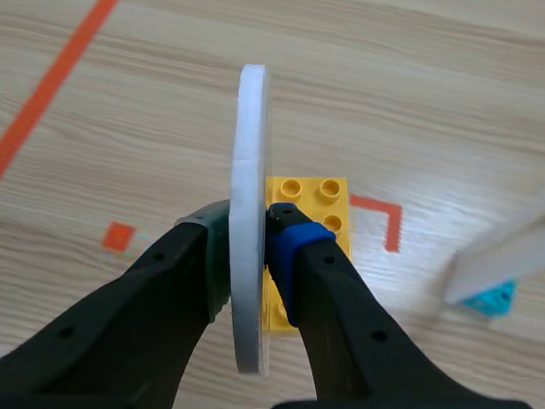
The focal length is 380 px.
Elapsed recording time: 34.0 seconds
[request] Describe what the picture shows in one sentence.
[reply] A black gripper holds a thin white object upright above a yellow studded brick on a light wood-grain surface marked with orange-red tape, with a blurry white object and a bit of blue at the right.
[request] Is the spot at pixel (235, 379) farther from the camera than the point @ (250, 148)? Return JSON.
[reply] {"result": true}
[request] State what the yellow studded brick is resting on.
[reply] The yellow studded brick is on a light wood-grain surface.
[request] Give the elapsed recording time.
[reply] 34.0 seconds
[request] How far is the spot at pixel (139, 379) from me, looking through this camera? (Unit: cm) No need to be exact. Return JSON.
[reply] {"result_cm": 7}
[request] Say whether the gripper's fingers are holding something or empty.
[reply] Holding something
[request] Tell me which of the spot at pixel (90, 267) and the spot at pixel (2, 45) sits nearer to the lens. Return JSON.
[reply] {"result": "spot at pixel (90, 267)"}
